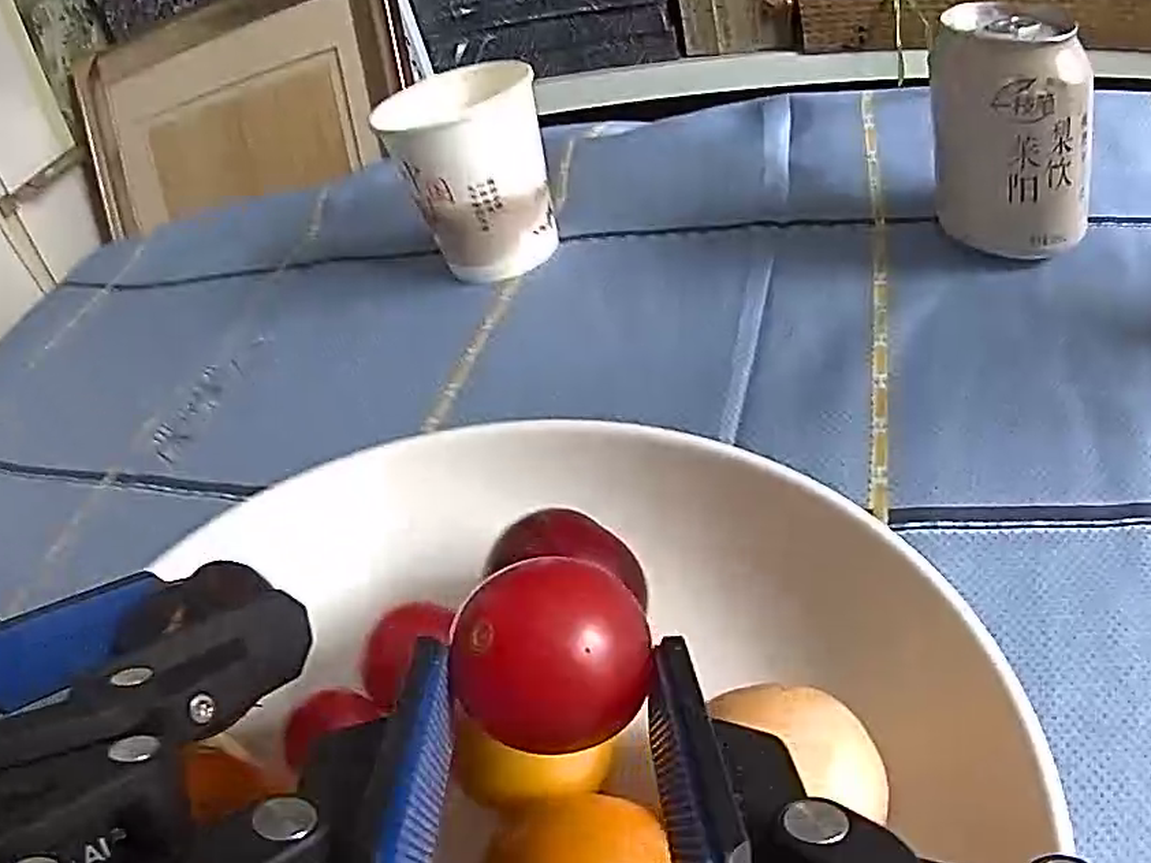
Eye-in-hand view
[request] Answer true or false: the paper cup would be the longer one if set beside the tomato at pixel (551, 655).
[reply] true
[request] In a largest-first ranking, would it be wrong to place the tomato at pixel (551, 655) ahead of the paper cup?
[reply] yes
[request] If the small red round fruit at pixel (544, 532) were perfectly sharp in this shot, would any blur on the paper cup come from it being behind the focus or in front of the focus?
[reply] behind the focus
